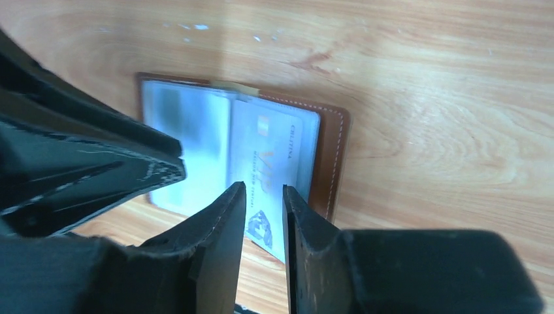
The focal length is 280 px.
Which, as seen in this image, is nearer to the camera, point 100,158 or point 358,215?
point 100,158

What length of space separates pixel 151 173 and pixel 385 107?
133 mm

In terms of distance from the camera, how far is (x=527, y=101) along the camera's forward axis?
5.26 inches

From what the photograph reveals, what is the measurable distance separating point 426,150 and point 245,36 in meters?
0.123

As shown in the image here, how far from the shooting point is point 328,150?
0.161 m

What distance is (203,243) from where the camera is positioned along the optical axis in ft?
0.237

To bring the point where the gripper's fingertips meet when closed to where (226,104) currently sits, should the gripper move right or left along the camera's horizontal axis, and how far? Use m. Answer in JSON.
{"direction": "left", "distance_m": 0.023}

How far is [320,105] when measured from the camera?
0.524 ft

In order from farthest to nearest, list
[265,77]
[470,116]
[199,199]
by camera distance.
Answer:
1. [199,199]
2. [265,77]
3. [470,116]

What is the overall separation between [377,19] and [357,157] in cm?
7.6

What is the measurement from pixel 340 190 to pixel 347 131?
0.039 m

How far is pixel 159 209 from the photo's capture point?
0.234 m

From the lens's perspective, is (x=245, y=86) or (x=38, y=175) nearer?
(x=38, y=175)

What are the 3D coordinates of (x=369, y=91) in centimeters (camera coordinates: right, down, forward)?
(5.3, -3.5, 15.5)

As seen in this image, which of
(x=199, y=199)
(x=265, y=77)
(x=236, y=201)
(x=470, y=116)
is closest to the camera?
(x=236, y=201)

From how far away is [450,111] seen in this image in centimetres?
14.5

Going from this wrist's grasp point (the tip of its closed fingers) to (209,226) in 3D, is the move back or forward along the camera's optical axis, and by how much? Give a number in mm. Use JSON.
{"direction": "back", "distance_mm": 62}

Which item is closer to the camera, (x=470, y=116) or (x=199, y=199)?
(x=470, y=116)

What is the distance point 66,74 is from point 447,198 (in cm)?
28.7

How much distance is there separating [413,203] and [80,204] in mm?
183

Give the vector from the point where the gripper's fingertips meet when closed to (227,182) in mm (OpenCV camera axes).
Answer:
(-25, 0, 37)

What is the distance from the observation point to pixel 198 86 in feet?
0.577

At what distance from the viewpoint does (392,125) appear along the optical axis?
0.156m

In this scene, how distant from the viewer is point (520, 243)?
0.153 metres

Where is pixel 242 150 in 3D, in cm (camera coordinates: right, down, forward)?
(-1.9, -0.3, 17.2)

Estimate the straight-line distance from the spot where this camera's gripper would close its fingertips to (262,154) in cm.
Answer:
2.5

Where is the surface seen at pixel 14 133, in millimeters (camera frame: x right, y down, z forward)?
(-104, -9, 111)
